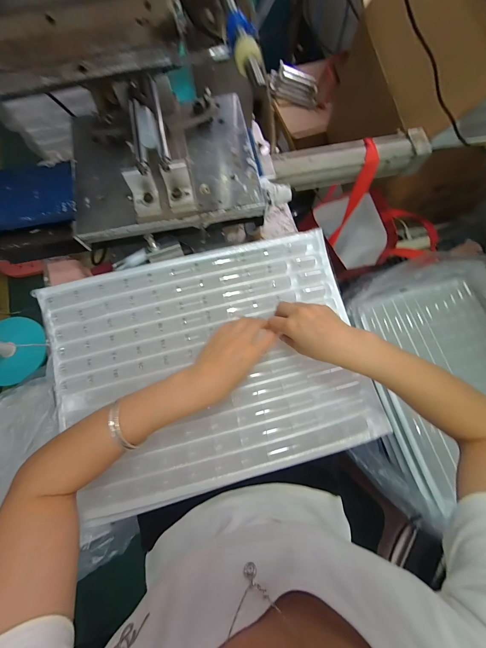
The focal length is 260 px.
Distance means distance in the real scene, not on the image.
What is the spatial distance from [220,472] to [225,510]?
5.7 cm

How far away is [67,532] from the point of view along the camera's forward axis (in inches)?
9.13

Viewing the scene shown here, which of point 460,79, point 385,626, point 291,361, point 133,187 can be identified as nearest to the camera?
point 385,626

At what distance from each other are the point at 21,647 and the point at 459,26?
102.1 centimetres

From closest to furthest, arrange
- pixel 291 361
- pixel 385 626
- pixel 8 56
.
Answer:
pixel 385 626 → pixel 8 56 → pixel 291 361

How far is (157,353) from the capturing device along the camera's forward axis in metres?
0.389

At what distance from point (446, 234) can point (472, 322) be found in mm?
401

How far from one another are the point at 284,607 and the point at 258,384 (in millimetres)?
235

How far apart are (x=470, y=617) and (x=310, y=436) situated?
0.220 metres

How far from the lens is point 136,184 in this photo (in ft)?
1.050

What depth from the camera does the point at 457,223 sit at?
0.820m

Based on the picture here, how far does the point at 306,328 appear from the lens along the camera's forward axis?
1.051ft

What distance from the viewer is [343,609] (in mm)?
166

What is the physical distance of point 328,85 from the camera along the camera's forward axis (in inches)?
40.44

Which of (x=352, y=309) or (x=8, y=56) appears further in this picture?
(x=352, y=309)

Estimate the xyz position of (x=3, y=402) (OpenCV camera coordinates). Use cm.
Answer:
(-62.7, 20.5, 67.6)

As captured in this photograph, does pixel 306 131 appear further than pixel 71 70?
Yes

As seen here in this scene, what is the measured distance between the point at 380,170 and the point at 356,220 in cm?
33.0

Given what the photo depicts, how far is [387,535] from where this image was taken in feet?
1.929

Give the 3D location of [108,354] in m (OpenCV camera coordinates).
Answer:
(-0.203, 0.045, 0.390)

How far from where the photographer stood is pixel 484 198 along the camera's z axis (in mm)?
712

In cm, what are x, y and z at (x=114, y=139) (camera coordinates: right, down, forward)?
(-18.3, -26.3, 36.7)

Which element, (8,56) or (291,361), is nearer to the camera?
(8,56)
